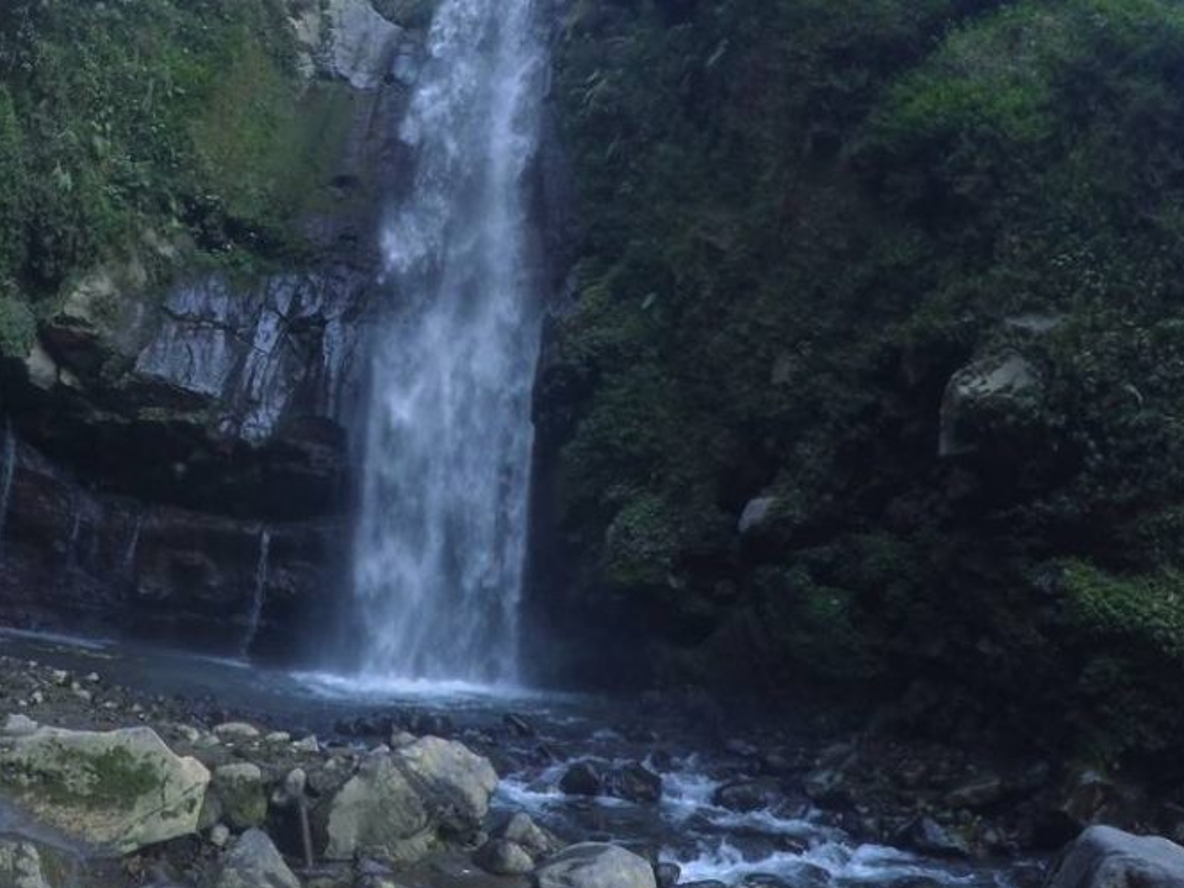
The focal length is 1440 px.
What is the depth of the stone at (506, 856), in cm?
944.5
